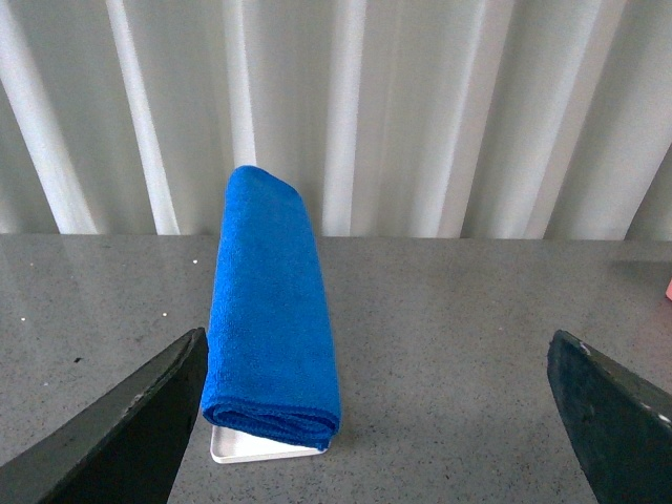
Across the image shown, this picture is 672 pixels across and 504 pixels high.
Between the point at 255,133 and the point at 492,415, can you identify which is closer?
the point at 492,415

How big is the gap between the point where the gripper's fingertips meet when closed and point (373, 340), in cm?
41.9

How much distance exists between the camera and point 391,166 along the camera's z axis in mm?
689

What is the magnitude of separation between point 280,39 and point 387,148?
226mm

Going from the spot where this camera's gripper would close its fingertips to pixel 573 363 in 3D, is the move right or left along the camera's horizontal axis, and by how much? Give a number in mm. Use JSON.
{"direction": "right", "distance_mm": 42}

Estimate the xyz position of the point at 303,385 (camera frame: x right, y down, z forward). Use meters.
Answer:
(-0.023, 0.091, 0.299)

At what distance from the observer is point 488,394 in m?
0.447

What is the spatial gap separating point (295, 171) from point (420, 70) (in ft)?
0.794

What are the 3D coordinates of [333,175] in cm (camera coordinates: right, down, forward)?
(-0.4, -13.3, 67.4)

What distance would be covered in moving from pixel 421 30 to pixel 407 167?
0.203 metres

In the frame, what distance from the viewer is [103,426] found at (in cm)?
6.7

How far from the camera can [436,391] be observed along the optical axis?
0.448 m

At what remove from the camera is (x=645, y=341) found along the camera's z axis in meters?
0.530

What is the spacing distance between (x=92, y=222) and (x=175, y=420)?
0.708 metres

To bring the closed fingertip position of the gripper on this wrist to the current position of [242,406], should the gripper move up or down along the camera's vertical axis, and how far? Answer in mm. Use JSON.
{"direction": "down", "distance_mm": 71}

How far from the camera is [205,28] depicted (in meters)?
0.563

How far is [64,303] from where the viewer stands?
21.44 inches

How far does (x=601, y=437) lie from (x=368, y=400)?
368mm

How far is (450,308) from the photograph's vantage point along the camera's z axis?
1.885 feet

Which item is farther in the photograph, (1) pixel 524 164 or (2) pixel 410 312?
(1) pixel 524 164

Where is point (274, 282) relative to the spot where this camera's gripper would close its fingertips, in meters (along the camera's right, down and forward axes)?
(-0.062, 0.000, 0.265)

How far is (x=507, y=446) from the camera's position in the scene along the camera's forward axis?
1.290ft

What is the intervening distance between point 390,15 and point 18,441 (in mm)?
629

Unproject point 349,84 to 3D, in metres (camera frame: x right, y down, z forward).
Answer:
(0.018, -0.243, 0.584)

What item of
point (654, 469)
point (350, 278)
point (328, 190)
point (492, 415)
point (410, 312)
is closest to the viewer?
point (654, 469)

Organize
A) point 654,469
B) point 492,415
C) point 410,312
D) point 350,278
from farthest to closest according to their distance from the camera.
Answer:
point 350,278 > point 410,312 > point 492,415 > point 654,469

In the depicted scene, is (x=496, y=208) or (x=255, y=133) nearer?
(x=255, y=133)
